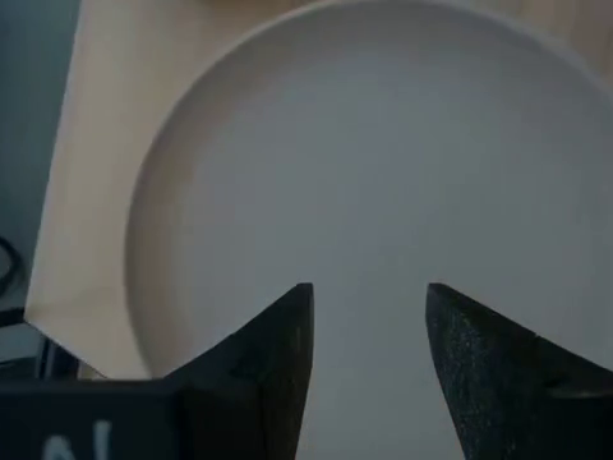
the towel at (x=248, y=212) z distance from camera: No towel in view.
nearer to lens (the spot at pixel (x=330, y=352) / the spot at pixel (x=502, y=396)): The spot at pixel (x=502, y=396).
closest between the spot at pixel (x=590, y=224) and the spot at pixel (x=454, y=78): The spot at pixel (x=590, y=224).
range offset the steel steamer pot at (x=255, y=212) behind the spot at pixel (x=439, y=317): Not in frame.
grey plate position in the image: (x=401, y=166)
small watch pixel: No small watch visible.
